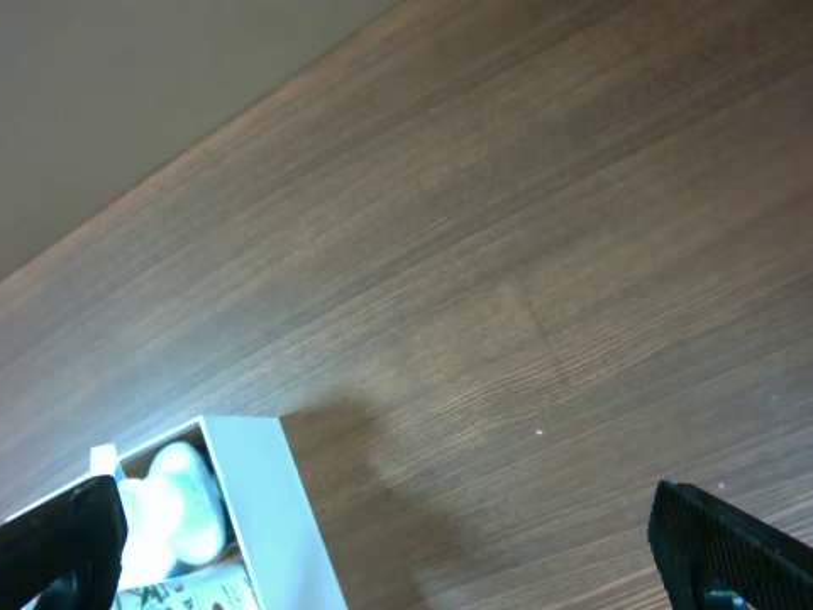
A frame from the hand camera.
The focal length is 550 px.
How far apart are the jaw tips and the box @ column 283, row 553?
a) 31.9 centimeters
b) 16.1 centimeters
a
